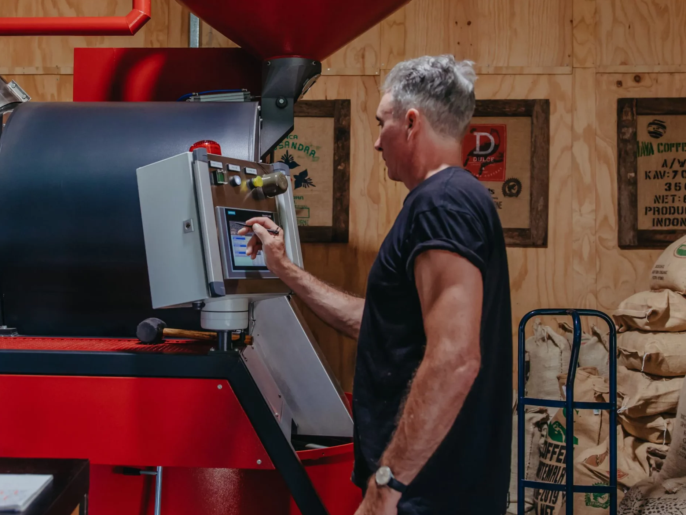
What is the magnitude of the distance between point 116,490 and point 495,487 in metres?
0.99

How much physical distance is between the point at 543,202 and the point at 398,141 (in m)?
2.04

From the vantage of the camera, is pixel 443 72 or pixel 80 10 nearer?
pixel 443 72

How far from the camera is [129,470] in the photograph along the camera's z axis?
1731 mm

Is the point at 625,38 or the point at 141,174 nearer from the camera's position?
the point at 141,174

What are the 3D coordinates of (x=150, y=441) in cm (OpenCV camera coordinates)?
(-44, 42, 154)

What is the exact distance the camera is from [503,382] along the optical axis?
1343 millimetres

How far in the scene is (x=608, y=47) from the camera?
3288 millimetres

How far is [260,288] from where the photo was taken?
5.38 ft

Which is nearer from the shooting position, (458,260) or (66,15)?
(458,260)

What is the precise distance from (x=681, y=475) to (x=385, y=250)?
1.57 meters

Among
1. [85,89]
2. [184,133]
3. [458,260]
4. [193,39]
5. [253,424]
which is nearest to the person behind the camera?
[458,260]

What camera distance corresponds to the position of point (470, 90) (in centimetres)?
140

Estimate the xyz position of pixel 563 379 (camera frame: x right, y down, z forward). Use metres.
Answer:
(0.88, 0.49, 2.78)

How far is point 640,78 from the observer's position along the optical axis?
3.28m

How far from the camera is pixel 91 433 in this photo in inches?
60.9

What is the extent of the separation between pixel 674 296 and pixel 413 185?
168 cm

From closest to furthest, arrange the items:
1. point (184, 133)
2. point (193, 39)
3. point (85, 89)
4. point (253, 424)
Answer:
point (253, 424), point (184, 133), point (85, 89), point (193, 39)

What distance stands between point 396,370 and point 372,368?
5 cm

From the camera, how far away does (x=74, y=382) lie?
5.07 ft

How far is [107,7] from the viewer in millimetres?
3321

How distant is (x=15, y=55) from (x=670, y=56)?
308 centimetres

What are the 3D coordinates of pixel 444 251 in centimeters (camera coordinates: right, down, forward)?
(17, -1, 120)
